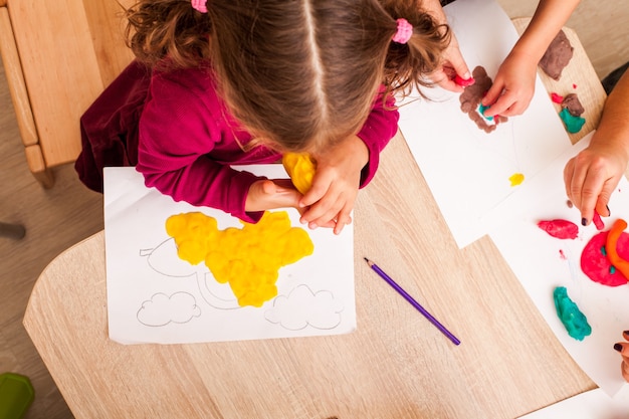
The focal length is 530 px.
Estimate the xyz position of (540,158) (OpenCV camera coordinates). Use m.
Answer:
(0.31, -0.07, 0.74)

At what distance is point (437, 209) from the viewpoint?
71 cm

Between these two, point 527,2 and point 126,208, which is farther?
point 527,2

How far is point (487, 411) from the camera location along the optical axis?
706 millimetres

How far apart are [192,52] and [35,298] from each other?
367 millimetres

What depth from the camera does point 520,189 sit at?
73 cm

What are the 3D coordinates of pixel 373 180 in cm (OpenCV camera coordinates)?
(8, -4, 71)

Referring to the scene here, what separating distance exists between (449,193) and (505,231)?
0.09m

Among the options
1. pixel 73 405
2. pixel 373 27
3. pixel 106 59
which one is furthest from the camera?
pixel 106 59

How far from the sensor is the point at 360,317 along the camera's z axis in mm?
697

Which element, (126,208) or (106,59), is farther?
(106,59)

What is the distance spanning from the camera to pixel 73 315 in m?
0.66

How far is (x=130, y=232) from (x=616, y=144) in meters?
0.66

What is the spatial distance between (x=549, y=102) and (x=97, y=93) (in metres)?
0.67

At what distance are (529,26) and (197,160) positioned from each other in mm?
498

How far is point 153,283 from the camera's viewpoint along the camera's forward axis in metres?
0.68

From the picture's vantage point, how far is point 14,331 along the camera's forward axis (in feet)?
3.69

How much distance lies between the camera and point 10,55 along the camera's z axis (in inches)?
30.4

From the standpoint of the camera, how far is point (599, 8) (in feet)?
4.30

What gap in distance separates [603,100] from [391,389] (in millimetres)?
509

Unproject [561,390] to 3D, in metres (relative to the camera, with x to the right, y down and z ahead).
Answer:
(0.33, 0.24, 0.72)

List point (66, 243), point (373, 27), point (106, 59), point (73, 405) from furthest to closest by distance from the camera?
point (66, 243)
point (106, 59)
point (73, 405)
point (373, 27)
